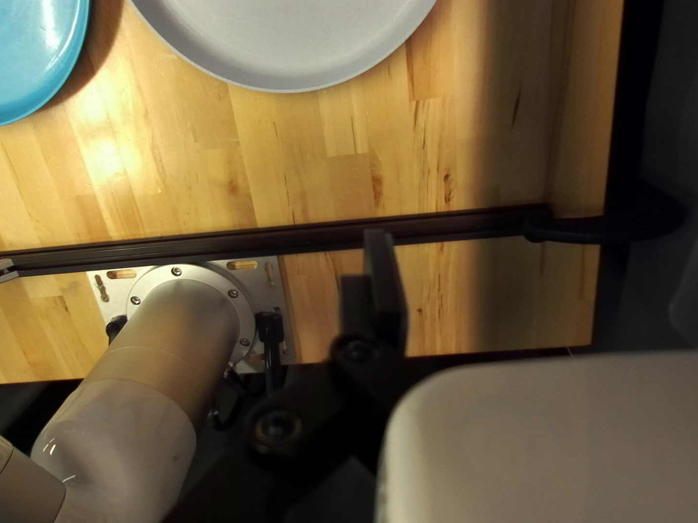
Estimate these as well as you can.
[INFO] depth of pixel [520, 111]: 41 centimeters
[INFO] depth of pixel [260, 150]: 43 centimeters
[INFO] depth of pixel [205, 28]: 38 centimeters
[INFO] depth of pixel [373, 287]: 12 centimeters
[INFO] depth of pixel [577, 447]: 7 centimeters
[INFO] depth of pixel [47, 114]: 42 centimeters
